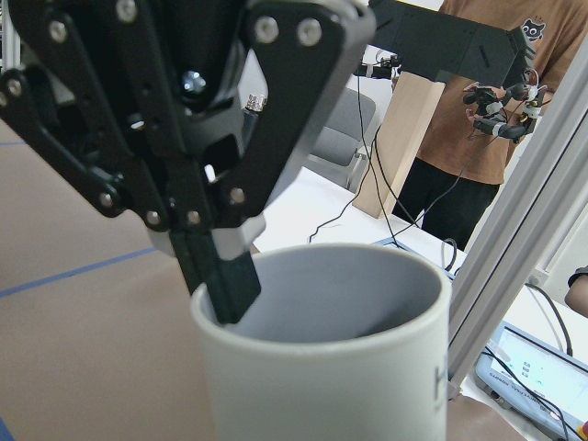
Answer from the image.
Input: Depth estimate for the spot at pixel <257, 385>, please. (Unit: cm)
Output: 14.3 cm
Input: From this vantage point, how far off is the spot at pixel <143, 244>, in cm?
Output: 62.3 cm
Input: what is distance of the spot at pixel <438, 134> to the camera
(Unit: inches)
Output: 56.6 in
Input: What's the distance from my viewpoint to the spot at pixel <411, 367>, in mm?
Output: 144 mm
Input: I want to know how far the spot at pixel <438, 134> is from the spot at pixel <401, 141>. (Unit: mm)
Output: 365 mm
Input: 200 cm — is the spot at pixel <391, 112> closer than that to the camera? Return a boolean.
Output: True
